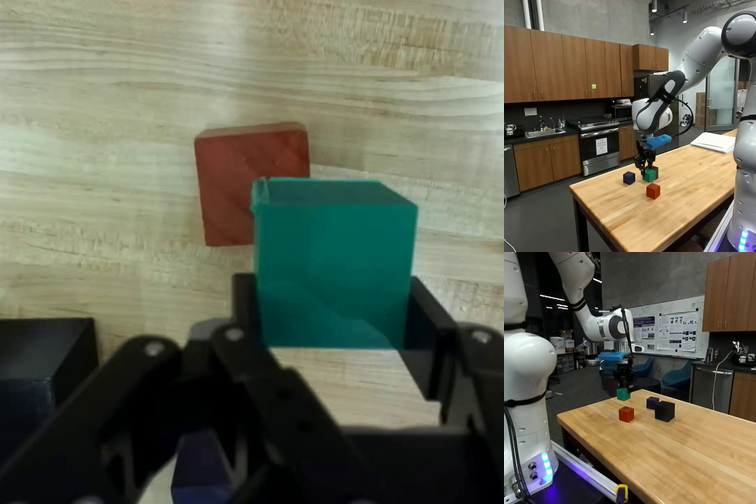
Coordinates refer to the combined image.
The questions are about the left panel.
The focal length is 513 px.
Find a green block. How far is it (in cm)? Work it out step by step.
Location: (336, 274)
Edges: (254, 262), (411, 265)
Size in the image = sqrt((411 - 254)^2 + (265 - 262)^2) = 157 px
True size ≈ 4.5 cm
Distance from the camera = focal length * true size / size in the image = 513 * 4.5 / 157 = 14.7 cm
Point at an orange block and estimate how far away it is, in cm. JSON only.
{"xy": [233, 157], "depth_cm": 22.0}
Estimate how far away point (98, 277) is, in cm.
29.7
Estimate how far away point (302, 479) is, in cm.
7.3
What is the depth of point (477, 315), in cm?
29.3
